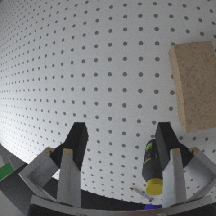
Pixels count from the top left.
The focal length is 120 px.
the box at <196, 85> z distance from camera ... 6.7 inches.
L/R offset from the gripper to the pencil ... 2.5 inches to the right.
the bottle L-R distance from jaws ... 2.0 inches to the right.
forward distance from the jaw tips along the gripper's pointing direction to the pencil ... 1.0 inches.
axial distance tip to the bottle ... 0.6 inches.
